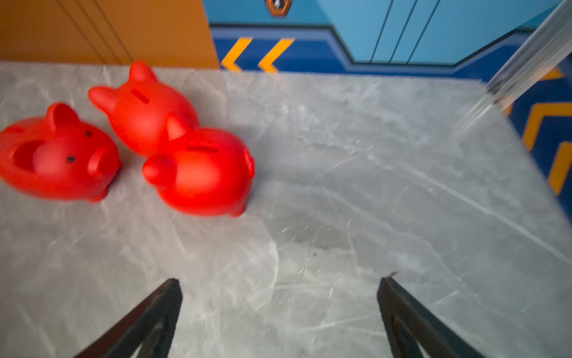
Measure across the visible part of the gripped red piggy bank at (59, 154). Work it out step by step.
Physical size ≈ 10.8 cm
Endpoints: (57, 199), (63, 103)
Size in pixels = √((63 − 57)² + (199 − 103)²) = 96 px
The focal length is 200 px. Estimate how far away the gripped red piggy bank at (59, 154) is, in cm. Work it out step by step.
Depth = focal length × physical size / size in pixels = 200 × 10.8 / 96 = 22.5 cm
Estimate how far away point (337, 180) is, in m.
0.30
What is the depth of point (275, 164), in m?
0.32
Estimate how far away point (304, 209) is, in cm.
28.1
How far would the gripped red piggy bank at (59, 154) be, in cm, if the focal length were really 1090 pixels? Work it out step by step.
Depth = focal length × physical size / size in pixels = 1090 × 10.8 / 96 = 122.6 cm
